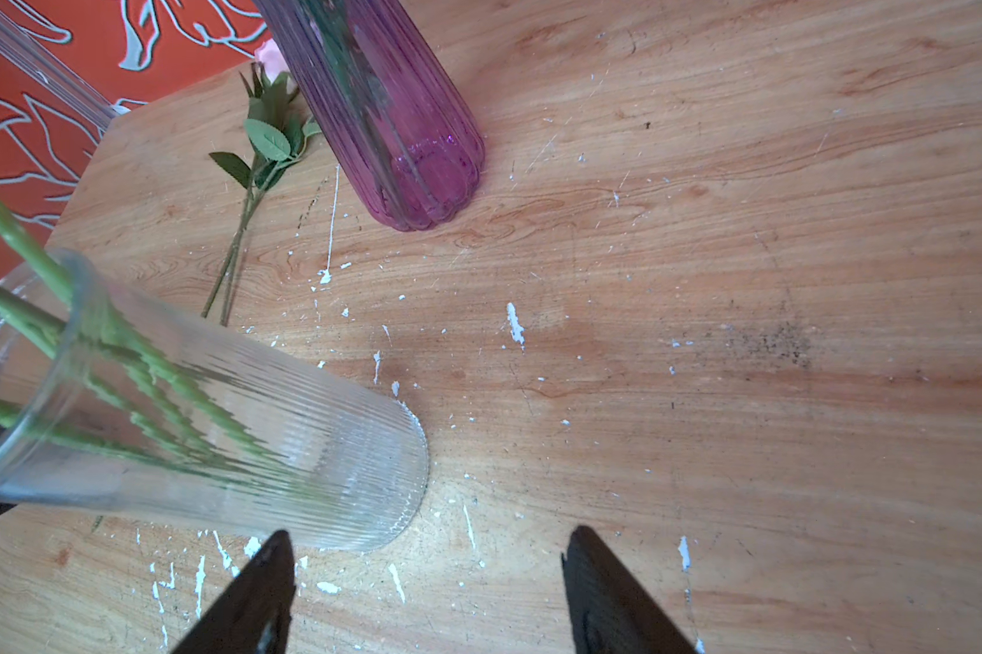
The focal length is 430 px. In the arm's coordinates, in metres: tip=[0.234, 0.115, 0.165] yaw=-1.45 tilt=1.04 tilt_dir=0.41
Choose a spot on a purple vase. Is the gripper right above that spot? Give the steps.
Purple vase: at (398, 154)
Where the gripper would land: (558, 553)
Error right in the image ≈ -0.058 m
Error up in the image ≈ 0.217 m
Image right, in the arm's axes = (cos(yaw), sin(yaw)) = (cos(-1.45), sin(-1.45)) = (0.121, -0.993)
Image up, in the arm's axes = (-sin(yaw), cos(yaw)) = (0.993, 0.121)
Move = error right × image right + error up × image up = -0.058 × (0.121, -0.993) + 0.217 × (0.993, 0.121) = (0.208, 0.084) m
New position = tip + move = (0.234, 0.115) + (0.208, 0.084) = (0.442, 0.199) m
Distance to move = √(0.208² + 0.084²) = 0.224 m
Lined up (within 0.02 m)? 0.224 ≥ 0.02, so no
